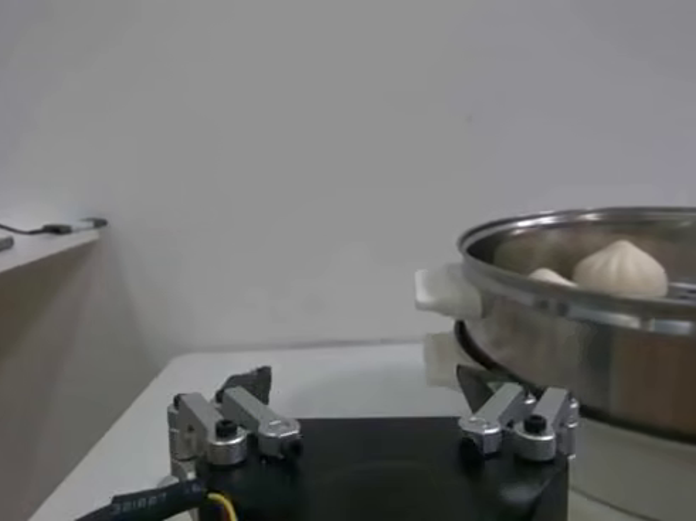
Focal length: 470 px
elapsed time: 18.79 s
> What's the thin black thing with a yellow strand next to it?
It's a cable in black sleeving with a yellow wire beside it.
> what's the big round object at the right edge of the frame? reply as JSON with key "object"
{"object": "metal steamer pot"}
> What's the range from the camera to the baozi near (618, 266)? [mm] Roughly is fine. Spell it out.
Three hundred ninety-seven millimetres
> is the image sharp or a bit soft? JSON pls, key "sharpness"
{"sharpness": "a bit soft"}
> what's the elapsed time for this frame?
18.79 s
